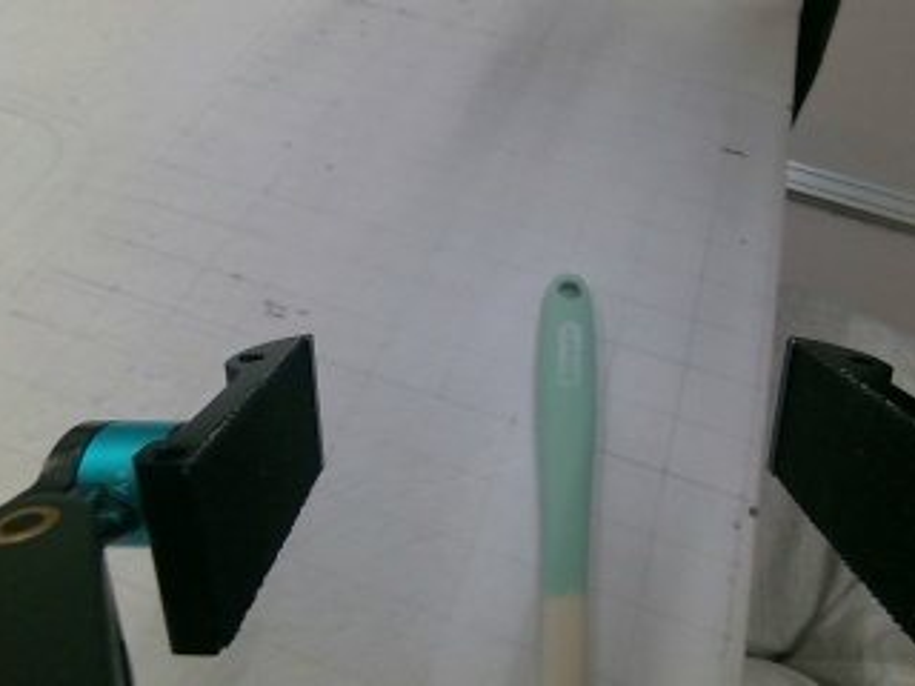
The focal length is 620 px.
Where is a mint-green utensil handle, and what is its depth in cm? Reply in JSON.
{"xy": [567, 321], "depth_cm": 21.0}
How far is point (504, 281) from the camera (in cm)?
22.0
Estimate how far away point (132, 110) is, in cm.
26.1
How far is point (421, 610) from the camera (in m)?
0.16
